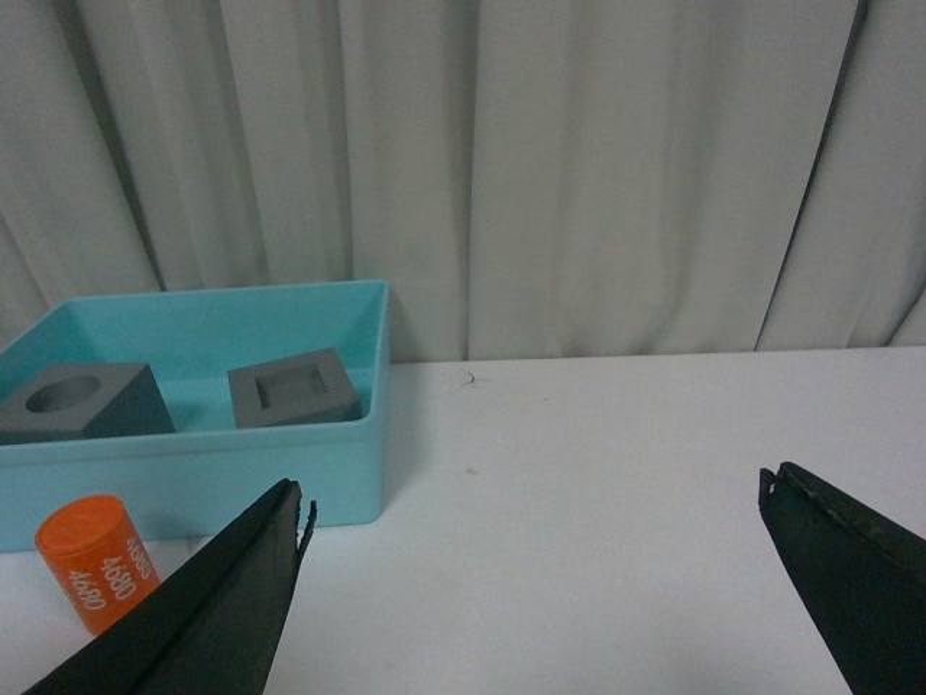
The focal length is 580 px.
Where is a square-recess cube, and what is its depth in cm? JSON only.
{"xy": [300, 390], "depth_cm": 46.4}
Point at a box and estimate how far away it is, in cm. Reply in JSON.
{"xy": [188, 481], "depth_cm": 39.6}
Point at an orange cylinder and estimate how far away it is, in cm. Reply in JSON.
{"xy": [94, 553], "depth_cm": 32.6}
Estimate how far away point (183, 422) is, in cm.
54.6
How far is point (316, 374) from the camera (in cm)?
47.3
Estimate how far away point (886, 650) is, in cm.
7.6
